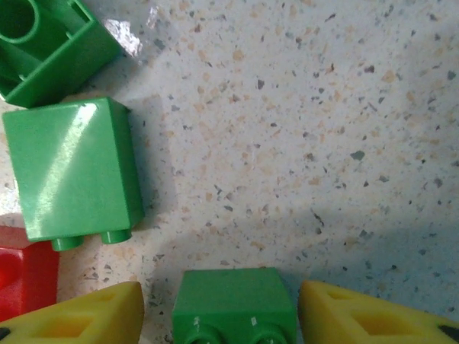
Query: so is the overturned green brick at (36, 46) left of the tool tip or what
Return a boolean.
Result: true
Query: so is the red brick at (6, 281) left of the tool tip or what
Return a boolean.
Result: true
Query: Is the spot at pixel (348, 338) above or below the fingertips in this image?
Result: below
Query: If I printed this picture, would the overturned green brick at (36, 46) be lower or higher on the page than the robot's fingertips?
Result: higher
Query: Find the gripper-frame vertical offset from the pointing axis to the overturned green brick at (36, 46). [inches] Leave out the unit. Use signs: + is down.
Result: -2.8
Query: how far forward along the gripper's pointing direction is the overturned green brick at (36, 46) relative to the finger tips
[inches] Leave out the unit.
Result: 0.8
